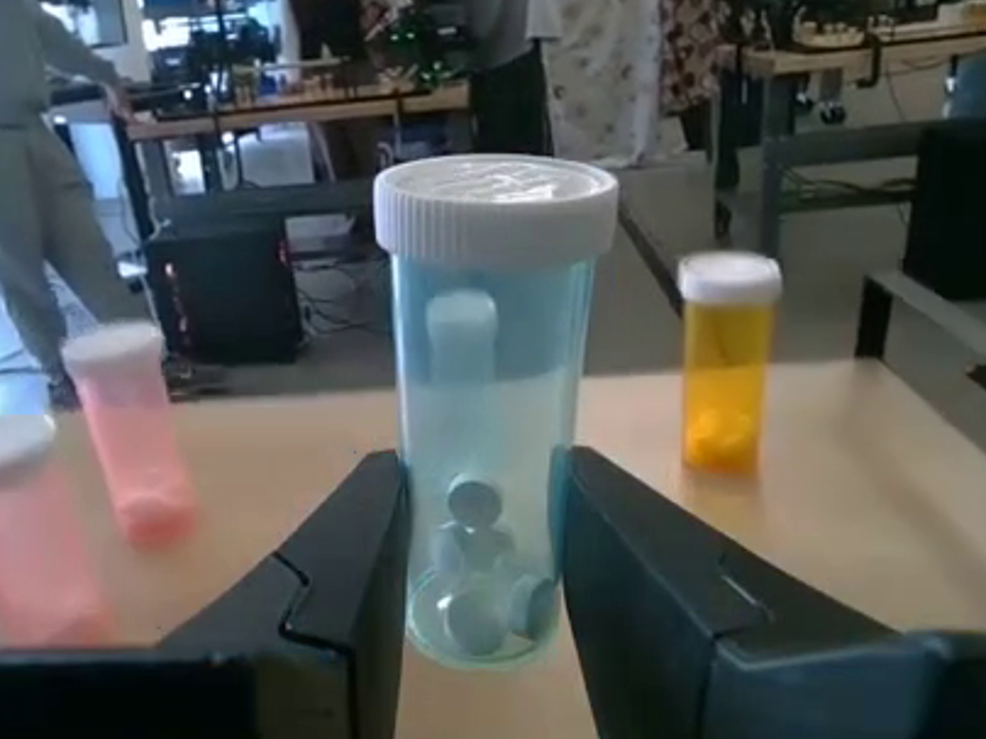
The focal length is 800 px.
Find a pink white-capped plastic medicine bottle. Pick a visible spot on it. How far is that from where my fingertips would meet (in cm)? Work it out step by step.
Where the fingertips would meet: pixel (489, 483), depth ≈ 10.9 cm
Pink white-capped plastic medicine bottle: pixel (115, 354), depth ≈ 21.4 cm
Forward = object depth − fingertip depth = 21.4 − 10.9 = 10.5 cm
Right of the fingertips ≈ -9.1 cm
Down from the fingertips ≈ -1.7 cm
Distance = √(forward² + right² + down²) = √(10.5² + (-9.1)² + (-1.7)²) = 14.0 cm
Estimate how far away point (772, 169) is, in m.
3.194
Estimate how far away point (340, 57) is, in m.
3.221
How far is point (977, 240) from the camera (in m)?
2.871
